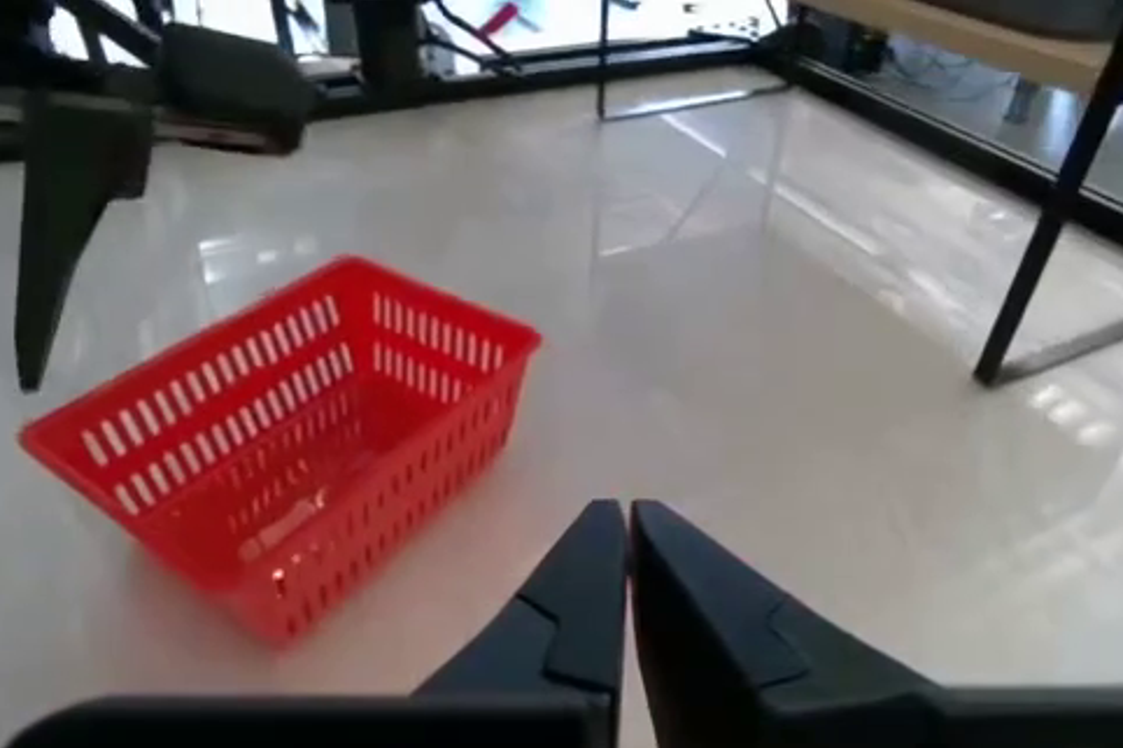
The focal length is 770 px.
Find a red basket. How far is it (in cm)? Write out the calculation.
Pixel: (280, 443)
Edge pixels: (219, 323), (411, 532)
Size in the image = sqrt((411 - 219)**2 + (532 - 323)**2) = 284 px
Real size ~ 11.3 cm
Distance from the camera = focal length * real size / size in the image = 770 * 11.3 / 284 = 30.6 cm
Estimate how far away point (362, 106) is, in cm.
63.7
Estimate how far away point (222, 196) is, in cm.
52.2
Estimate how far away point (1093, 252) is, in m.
0.48
